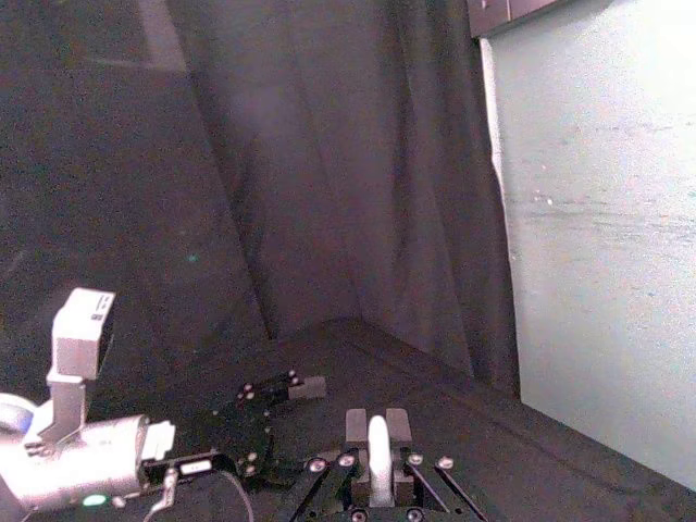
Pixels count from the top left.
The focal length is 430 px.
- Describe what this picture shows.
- A silver and black robot arm with a gripper reaches in from the left, another gripper with a pale, rounded upright piece between its fingers is at the bottom, and dark drapes and a pale wall panel stand behind.
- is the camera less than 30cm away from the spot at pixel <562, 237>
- No
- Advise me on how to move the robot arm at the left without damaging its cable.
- Move it slowly, keeping the cable slack and free of snags.
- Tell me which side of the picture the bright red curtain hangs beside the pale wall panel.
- The curtain is dark, not bright red; it's left of the panel.
